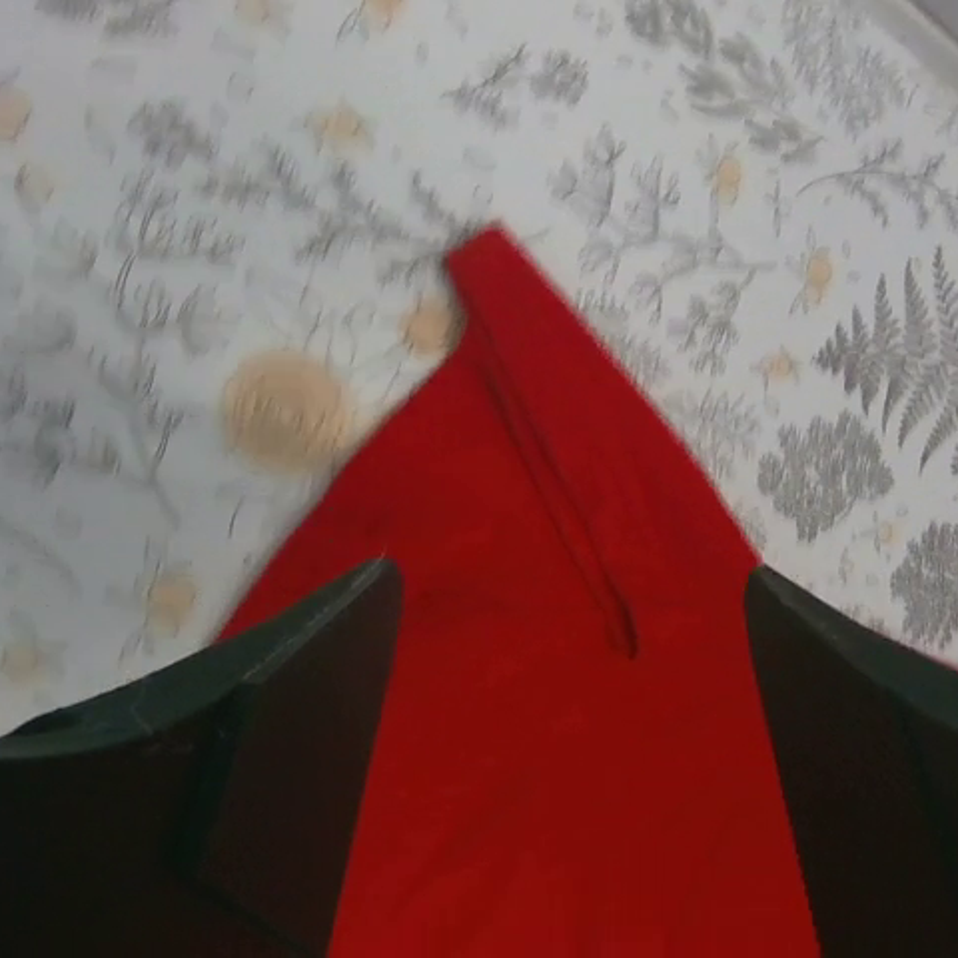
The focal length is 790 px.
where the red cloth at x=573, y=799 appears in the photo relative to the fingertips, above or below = below
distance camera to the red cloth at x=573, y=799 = 11.7 inches
